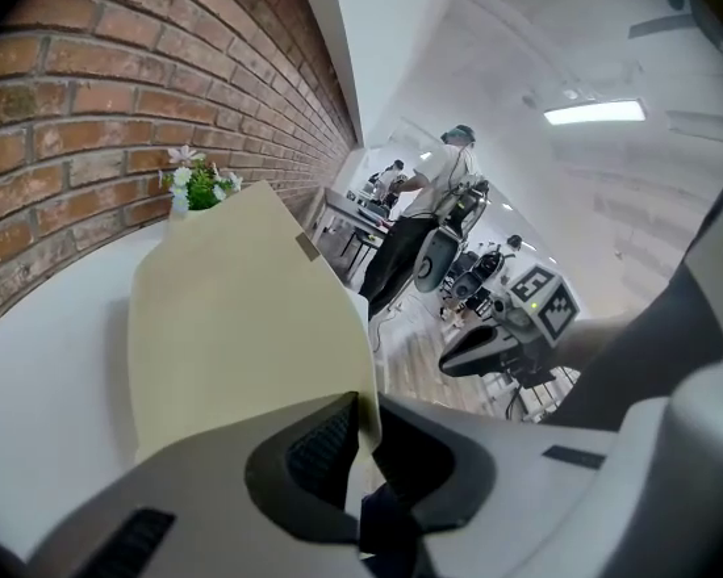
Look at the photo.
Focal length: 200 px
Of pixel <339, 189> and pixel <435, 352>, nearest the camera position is pixel <435, 352>.
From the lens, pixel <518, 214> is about 3.04 m away.
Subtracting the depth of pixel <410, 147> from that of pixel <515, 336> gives -2.91 m.
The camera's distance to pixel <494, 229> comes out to 3.45 m.
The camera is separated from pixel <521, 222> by 3.09 m.
